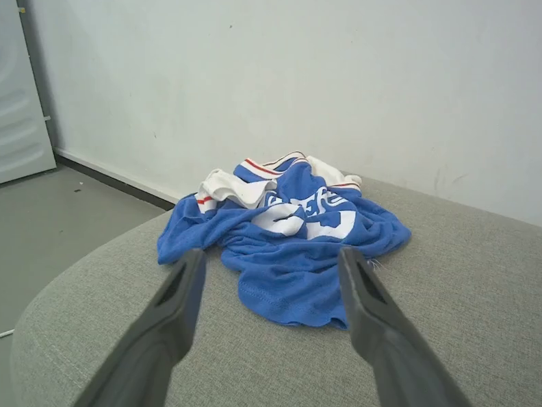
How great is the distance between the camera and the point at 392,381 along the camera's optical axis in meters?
0.07

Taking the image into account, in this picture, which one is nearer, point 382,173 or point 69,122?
point 382,173

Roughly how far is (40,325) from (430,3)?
2.305 feet

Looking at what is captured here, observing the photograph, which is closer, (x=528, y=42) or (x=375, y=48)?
(x=528, y=42)

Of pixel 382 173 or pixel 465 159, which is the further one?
pixel 382 173

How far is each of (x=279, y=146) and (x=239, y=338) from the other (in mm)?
626

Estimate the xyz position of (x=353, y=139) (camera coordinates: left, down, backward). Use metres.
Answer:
(-0.177, -0.137, -0.726)

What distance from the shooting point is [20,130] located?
4.233ft

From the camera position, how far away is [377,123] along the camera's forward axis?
685 millimetres

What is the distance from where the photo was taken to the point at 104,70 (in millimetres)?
1122

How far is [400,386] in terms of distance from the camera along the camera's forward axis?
62 millimetres

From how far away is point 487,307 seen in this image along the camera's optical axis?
11.06 inches

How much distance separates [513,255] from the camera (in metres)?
0.35

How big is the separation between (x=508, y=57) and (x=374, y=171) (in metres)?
0.31

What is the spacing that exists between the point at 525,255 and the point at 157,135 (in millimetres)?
1016

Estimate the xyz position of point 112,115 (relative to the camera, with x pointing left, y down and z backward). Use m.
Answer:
(0.546, -0.303, -1.192)

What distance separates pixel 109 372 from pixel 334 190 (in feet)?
1.29

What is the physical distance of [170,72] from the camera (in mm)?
956

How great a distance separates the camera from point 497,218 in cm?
44.9

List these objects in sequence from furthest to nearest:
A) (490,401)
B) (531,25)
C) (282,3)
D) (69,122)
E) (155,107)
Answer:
(69,122)
(155,107)
(282,3)
(531,25)
(490,401)

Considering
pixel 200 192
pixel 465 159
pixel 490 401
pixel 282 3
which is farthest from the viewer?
pixel 282 3

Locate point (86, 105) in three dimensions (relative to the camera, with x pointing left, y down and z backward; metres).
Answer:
(0.671, -0.358, -1.259)

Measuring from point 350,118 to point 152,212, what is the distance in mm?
797
